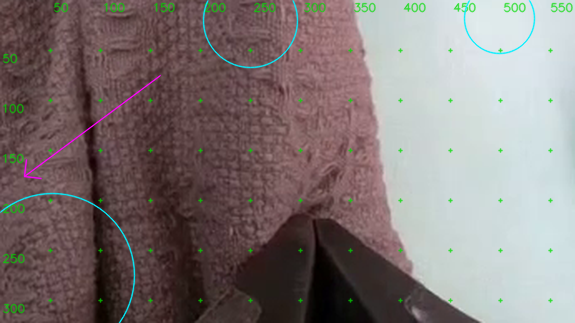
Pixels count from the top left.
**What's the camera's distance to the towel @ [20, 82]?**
0.118 meters.

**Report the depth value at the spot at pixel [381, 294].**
0.073 meters.

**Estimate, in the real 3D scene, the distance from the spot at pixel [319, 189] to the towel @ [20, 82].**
0.071 meters.

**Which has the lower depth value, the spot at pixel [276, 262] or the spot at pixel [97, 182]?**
The spot at pixel [276, 262].

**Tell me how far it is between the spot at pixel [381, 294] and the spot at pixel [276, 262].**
0.018 meters.

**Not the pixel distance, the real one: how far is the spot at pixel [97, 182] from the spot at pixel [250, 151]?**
0.035 meters.

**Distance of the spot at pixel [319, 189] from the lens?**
0.109 meters.

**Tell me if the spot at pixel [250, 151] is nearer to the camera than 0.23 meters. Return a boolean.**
True

